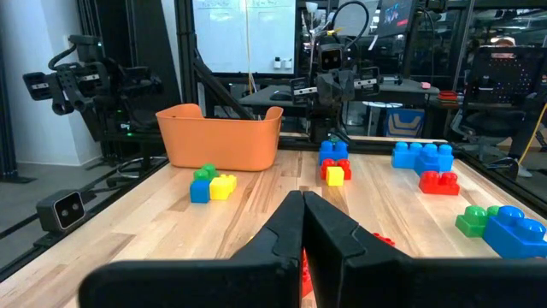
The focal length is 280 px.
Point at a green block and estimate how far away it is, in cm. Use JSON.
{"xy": [472, 221], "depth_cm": 40.2}
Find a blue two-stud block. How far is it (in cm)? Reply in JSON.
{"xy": [403, 154], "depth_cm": 65.1}
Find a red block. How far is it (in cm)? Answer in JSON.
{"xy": [436, 184], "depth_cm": 52.7}
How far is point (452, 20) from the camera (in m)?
3.448
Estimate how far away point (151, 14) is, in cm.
267.3
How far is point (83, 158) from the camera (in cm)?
264.7
